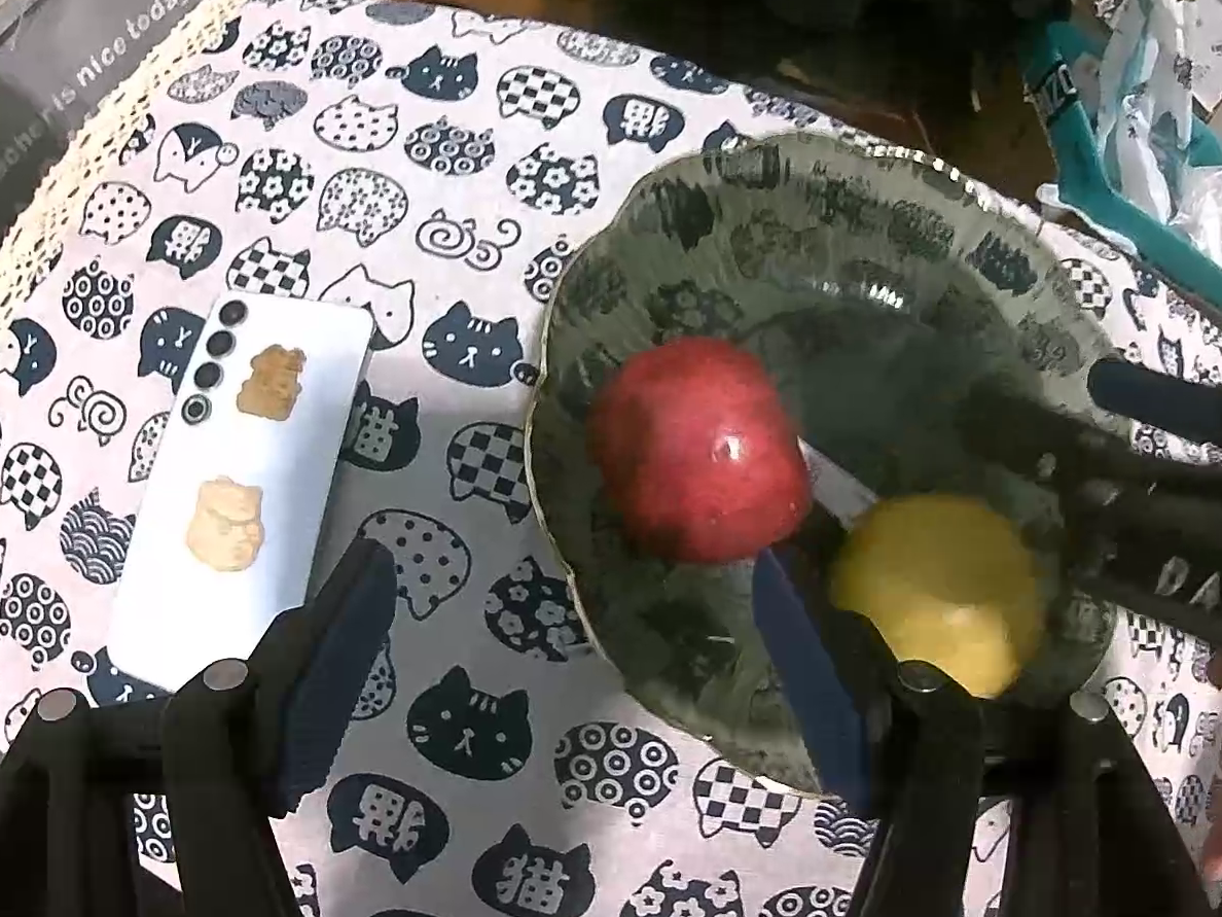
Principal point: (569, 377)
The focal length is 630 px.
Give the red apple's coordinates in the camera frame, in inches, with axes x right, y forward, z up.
(1.3, 6.7, -0.6)

